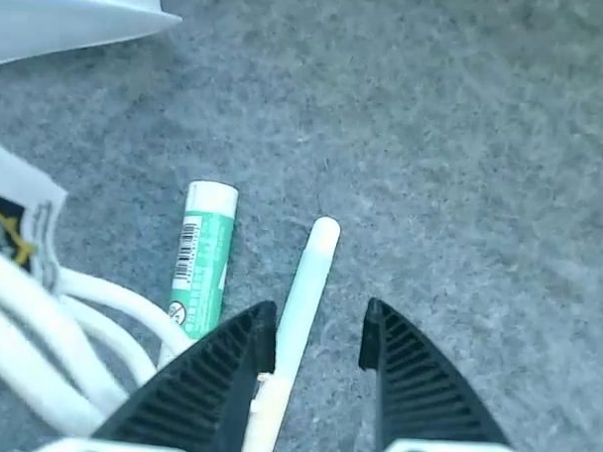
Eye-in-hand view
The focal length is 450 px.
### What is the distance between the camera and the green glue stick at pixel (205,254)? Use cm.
16.8 centimetres

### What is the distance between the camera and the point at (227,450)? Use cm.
8.9 centimetres

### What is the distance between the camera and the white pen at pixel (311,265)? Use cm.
17.2 centimetres

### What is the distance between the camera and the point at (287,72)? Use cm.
20.3 centimetres

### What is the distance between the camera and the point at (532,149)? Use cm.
18.8 centimetres

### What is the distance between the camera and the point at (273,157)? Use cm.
19.4 centimetres

